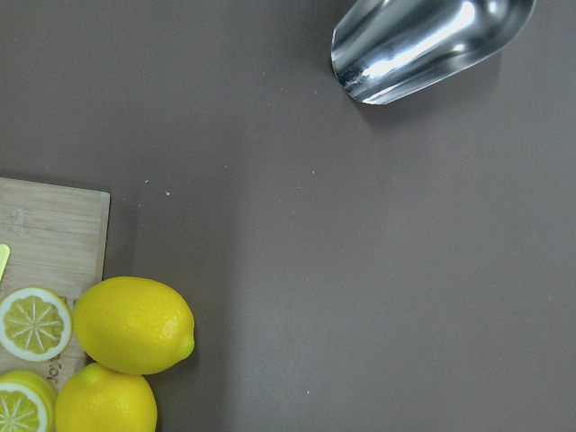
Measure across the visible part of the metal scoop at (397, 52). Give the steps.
Actual size ≈ 11.7 cm
Endpoints: (331, 52), (494, 52)
Apparent size = 494 − 331 = 163 px
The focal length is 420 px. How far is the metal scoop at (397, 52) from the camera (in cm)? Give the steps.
Distance = focal length × actual size ÷ apparent size = 420 × 11.7 ÷ 163 = 30.1 cm
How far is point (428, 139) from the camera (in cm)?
33.7
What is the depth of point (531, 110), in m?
0.335
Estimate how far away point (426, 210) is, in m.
0.340
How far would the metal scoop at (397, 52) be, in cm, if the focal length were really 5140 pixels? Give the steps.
Distance = focal length × actual size ÷ apparent size = 5140 × 11.7 ÷ 163 = 368.9 cm
